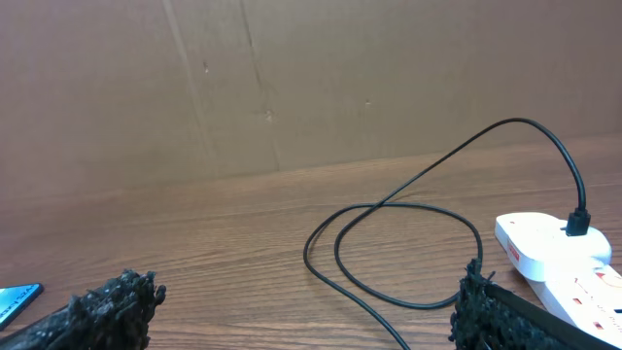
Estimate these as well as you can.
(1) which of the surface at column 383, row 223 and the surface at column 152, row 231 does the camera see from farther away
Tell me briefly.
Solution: The surface at column 152, row 231 is farther.
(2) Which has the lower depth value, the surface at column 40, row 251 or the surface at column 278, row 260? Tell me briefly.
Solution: Should be the surface at column 278, row 260.
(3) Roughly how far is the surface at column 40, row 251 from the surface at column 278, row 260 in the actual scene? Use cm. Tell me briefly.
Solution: 44.8 centimetres or so.
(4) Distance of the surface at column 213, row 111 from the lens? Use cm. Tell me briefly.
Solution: That's 63.4 centimetres.
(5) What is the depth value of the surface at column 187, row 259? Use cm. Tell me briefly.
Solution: Its depth is about 44.4 centimetres.
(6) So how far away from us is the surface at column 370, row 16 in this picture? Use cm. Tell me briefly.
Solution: Around 53.0 centimetres.
